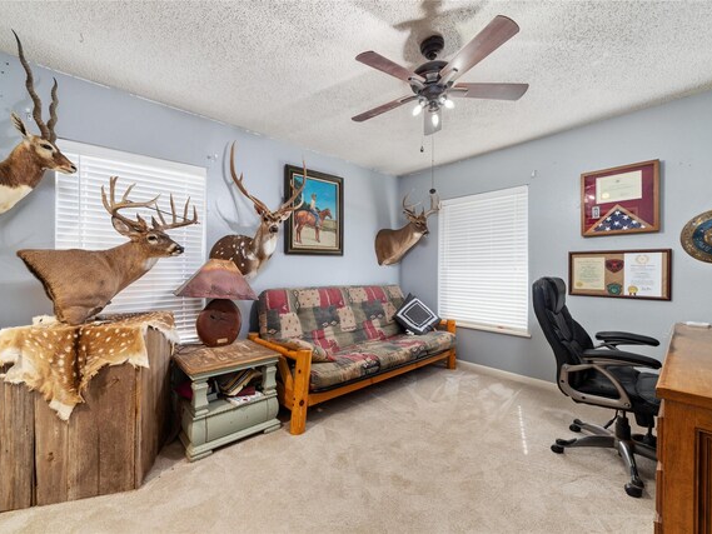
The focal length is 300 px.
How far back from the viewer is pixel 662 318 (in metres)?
2.52

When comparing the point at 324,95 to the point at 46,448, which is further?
the point at 324,95

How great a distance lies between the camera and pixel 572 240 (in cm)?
297

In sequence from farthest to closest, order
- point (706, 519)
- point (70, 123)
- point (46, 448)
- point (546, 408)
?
point (546, 408) → point (70, 123) → point (46, 448) → point (706, 519)

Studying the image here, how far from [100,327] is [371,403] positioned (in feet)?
6.95

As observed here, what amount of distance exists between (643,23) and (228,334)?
3.27m

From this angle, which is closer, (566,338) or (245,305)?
(566,338)

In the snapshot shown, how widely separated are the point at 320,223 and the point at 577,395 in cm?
272

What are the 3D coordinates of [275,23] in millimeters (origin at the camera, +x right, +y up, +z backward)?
(-442, 1337, -1632)

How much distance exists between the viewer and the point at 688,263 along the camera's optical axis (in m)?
2.41

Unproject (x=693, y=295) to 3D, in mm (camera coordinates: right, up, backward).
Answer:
(2636, -227, -2393)

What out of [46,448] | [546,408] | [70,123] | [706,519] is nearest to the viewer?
[706,519]

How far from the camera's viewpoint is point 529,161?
10.7 feet

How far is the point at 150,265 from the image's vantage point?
2054mm

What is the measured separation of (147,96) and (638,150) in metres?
4.10

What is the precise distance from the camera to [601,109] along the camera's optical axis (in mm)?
2598

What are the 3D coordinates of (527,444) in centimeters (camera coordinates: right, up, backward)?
(119, -124, -210)

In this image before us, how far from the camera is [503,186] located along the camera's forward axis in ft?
11.3

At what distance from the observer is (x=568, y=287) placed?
301 cm

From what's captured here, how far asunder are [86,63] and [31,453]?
231cm

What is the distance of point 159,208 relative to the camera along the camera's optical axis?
238cm

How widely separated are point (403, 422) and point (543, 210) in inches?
99.4

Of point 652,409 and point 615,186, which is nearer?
point 652,409
